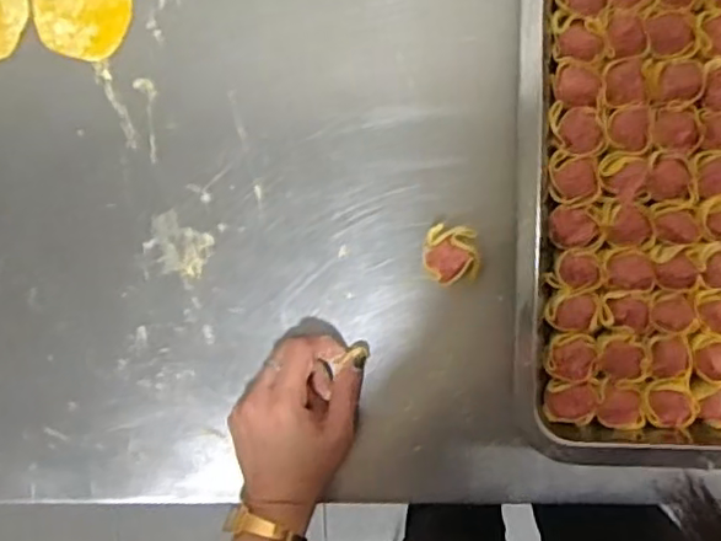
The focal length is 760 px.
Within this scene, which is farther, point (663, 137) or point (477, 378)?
point (477, 378)

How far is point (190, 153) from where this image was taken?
0.55m

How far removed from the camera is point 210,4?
541mm

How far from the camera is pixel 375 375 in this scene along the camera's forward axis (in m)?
0.53

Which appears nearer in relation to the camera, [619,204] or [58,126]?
[619,204]

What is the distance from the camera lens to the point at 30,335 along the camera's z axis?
0.58 metres

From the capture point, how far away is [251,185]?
0.54 metres

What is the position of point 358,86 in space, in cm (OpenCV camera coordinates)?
(0.1, -12.5, 53.5)

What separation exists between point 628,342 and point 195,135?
32.2cm

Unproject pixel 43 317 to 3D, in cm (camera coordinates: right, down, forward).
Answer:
(-22.7, 3.6, 58.0)

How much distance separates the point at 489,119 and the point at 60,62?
300 millimetres

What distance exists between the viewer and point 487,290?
516 mm

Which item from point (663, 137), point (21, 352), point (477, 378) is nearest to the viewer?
point (663, 137)

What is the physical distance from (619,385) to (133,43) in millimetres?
402

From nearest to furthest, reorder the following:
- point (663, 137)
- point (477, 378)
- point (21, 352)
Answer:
point (663, 137) → point (477, 378) → point (21, 352)

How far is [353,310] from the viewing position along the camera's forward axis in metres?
0.54

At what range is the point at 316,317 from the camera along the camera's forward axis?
0.54 m

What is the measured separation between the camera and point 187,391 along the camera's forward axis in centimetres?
55.8

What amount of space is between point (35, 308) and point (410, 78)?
12.51 inches

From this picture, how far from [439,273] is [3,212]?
1.067 ft

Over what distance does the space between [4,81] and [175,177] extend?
0.457 feet

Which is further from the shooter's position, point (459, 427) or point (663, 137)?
point (459, 427)

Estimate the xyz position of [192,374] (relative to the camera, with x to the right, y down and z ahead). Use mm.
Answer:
(-118, 76, 557)
